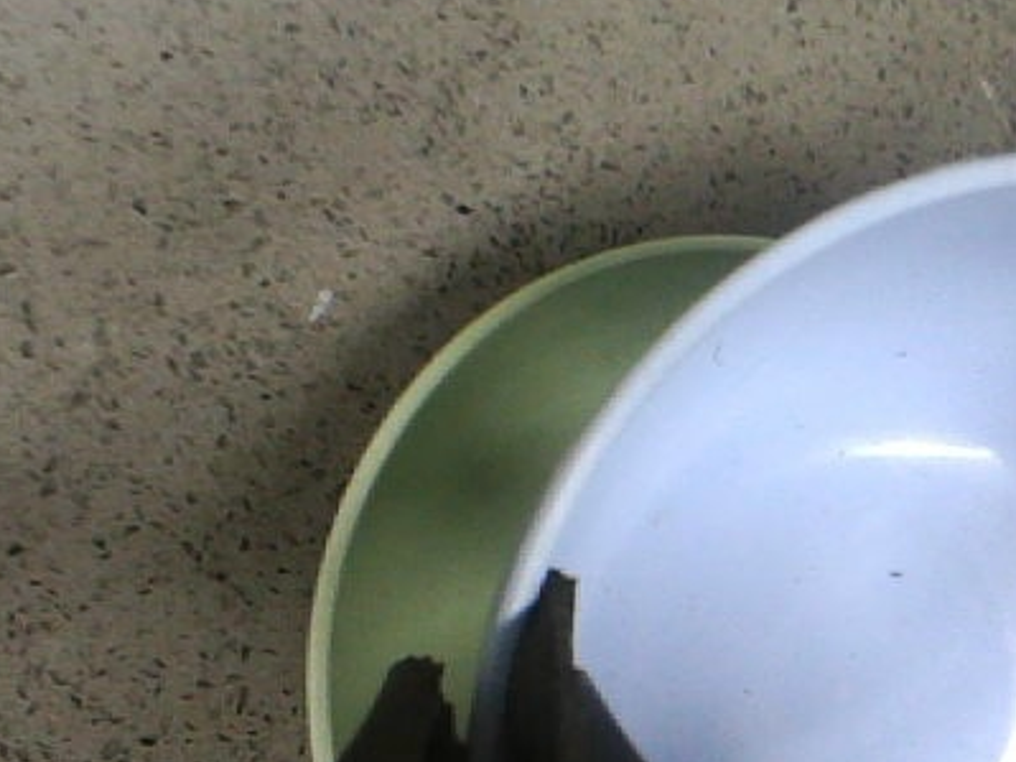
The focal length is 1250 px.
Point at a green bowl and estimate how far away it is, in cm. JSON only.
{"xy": [451, 480], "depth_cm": 19.0}
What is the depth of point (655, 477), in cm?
15.9
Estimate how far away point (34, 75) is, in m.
0.23
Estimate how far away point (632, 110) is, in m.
0.26
